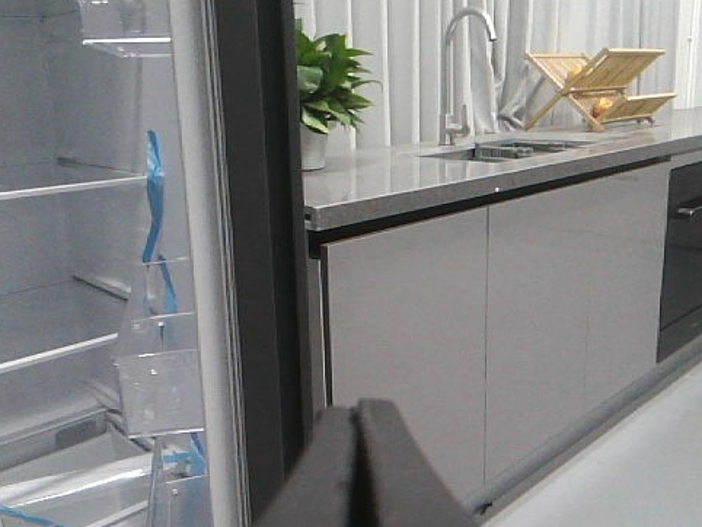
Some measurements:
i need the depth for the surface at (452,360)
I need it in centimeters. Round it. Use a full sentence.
The surface at (452,360) lies at roughly 131 centimeters from the camera.

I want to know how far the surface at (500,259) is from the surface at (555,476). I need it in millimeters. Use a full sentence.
The vector from the surface at (500,259) to the surface at (555,476) has a length of 789 millimeters.

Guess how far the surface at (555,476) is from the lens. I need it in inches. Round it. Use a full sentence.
The surface at (555,476) appears at a camera distance of 74 inches.

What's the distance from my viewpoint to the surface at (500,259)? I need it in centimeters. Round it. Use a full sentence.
Looking through the camera, the surface at (500,259) is about 139 centimeters away.

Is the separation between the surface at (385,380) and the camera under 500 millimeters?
Nope

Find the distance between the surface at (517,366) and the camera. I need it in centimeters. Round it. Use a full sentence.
The depth of the surface at (517,366) is 148 centimeters.

